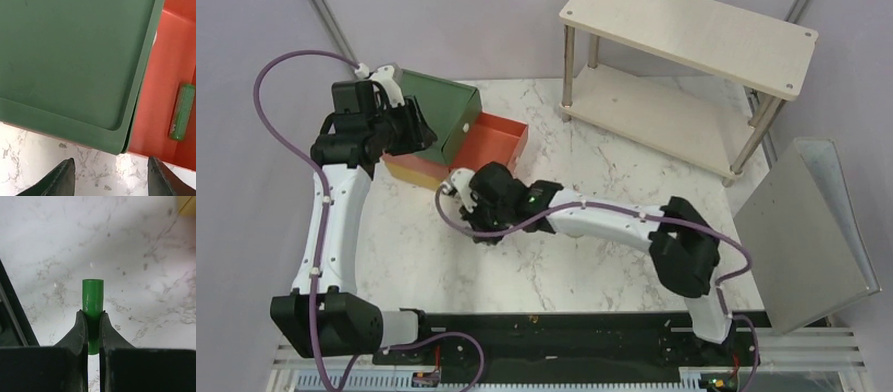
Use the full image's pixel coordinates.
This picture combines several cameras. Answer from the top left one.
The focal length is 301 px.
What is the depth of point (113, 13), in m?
0.193
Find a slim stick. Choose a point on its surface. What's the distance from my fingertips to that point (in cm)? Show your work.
Where the fingertips would meet: pixel (110, 163), depth ≈ 14.9 cm
Slim stick: pixel (183, 111), depth ≈ 35.6 cm
Ahead = object depth - fingertip depth = 35.6 - 14.9 = 20.7 cm
Right of the fingertips ≈ 8.5 cm
Down from the fingertips ≈ -3.6 cm
Straight-line distance = √(ahead² + right² + down²) = √(20.7² + 8.5² + (-3.6)²) = 22.7 cm
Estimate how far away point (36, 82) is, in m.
0.177
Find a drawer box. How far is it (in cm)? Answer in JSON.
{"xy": [176, 56], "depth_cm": 37.1}
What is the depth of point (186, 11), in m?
0.354
